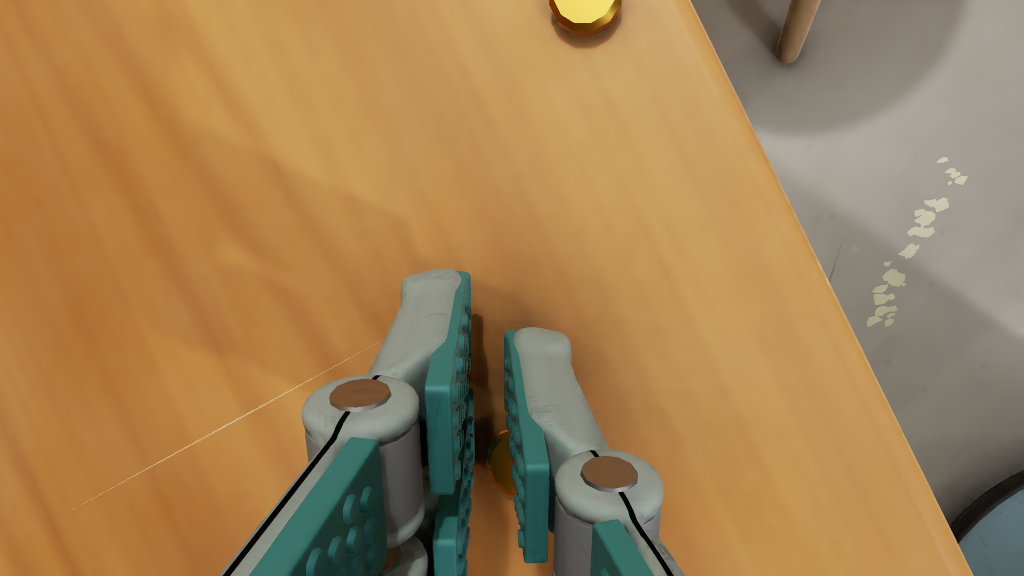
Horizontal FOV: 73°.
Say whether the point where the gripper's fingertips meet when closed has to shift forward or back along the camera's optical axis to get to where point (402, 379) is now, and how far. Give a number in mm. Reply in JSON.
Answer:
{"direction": "back", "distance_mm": 33}

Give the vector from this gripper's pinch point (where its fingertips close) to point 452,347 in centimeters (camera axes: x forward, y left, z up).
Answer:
(-2.6, 0.5, 1.4)

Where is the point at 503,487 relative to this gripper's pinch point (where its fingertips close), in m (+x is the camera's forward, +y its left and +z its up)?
(0.017, -0.003, -0.020)

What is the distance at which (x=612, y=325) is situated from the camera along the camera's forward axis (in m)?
0.146

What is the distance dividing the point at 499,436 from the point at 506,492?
0.48 inches

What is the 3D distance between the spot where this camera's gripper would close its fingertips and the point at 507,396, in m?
0.007

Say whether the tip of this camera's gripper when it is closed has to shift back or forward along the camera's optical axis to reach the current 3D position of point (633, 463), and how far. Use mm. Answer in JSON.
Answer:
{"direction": "back", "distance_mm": 33}

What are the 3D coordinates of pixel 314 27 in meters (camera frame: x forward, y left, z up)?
(0.156, 0.044, 0.059)

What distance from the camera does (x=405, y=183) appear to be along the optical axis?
0.154m

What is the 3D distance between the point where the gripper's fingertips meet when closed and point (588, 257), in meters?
0.039

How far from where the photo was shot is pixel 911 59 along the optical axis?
0.832 metres

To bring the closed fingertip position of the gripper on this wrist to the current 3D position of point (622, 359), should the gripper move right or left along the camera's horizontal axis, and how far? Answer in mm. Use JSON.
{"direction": "right", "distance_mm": 28}

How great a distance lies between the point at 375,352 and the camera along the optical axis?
157 millimetres

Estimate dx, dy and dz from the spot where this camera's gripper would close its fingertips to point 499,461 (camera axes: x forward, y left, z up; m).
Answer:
(0.017, -0.002, -0.014)

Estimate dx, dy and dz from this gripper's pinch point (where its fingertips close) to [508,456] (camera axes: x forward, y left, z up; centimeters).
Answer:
(1.6, -0.4, -1.3)

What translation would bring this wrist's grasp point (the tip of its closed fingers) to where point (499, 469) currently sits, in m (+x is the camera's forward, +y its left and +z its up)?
(0.017, -0.002, -0.016)

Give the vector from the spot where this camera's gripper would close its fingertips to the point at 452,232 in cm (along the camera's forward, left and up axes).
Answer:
(2.1, 0.9, 3.5)

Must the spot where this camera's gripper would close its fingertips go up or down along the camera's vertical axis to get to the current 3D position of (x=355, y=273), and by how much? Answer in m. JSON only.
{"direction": "up", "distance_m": 0.026}
